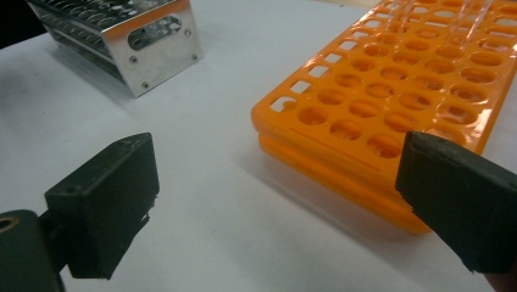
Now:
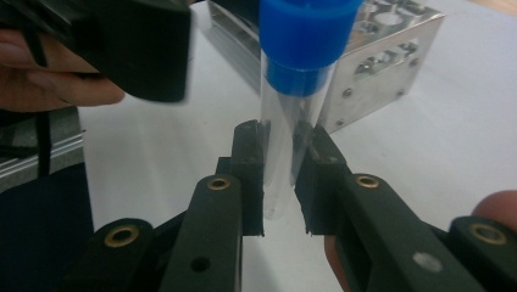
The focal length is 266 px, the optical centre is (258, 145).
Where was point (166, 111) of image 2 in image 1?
[9, 114]
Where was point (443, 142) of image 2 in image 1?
[219, 80]
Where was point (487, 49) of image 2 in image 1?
[264, 19]
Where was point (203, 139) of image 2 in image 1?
[40, 124]
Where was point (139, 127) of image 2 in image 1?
out of view
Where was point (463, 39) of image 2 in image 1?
[251, 16]
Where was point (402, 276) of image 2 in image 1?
on the gripper
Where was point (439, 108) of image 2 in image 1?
[223, 61]
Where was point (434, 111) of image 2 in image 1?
[219, 63]
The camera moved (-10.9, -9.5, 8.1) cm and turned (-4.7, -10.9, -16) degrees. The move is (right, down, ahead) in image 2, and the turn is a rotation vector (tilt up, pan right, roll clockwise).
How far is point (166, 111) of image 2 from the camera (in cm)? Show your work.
In image 1: (9, 114)
Lens distortion: small
With the camera's turn undone = (9, 114) rotated by (4.7, 10.9, 16) degrees = (104, 44)
Parallax in y = 44 - 111 = -67 px
Pixels from centre = 44 - 145 = -101 px
Depth = (focal length · move down - pixels from centre · move ahead) / parallax = (266 · (-9.5) - (-101) · 8.1) / (-67) = (-2527 - (-818.1)) / (-67) = -1708.9 / (-67) = 25.5 cm
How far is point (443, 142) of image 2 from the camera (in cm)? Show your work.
In image 1: (219, 80)
Lens distortion: small
With the camera's turn undone = (219, 80) rotated by (4.7, 10.9, 16) degrees = (292, 55)
Parallax in x = 292 - 443 = -151 px
Pixels from centre = 292 - 258 = 34 px
Depth = (focal length · move right - pixels from centre · move ahead) / parallax = (266 · (-10.9) - 34 · 8.1) / (-151) = (-2899.4 - 275.4) / (-151) = -3174.8 / (-151) = 21.0 cm
